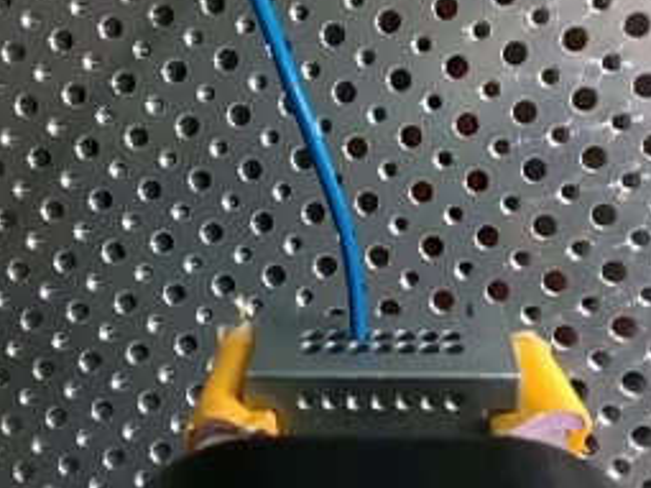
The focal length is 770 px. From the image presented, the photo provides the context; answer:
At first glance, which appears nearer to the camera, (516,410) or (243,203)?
(516,410)

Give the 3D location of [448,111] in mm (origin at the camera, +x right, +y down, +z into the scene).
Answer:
(43, -47, 267)

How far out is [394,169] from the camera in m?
0.278

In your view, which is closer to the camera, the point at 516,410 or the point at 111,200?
the point at 516,410

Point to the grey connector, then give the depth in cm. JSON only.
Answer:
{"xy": [381, 366], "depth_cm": 11.1}

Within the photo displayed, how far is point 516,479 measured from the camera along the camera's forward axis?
0.079 meters

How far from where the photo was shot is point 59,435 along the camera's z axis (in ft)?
1.035

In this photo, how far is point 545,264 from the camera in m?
0.267

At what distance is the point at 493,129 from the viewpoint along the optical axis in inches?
10.42

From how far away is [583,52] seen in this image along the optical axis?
25.5 cm

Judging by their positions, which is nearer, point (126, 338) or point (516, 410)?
point (516, 410)

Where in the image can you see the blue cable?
(305, 121)

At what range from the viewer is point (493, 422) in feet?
0.371

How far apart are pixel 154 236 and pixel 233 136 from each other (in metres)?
0.049

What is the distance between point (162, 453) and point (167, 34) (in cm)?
16.2

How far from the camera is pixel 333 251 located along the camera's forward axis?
11.11 inches

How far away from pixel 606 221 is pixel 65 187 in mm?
201

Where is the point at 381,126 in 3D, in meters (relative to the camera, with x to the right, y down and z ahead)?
(0.020, -0.042, 0.273)

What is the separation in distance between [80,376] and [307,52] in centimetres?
15.5
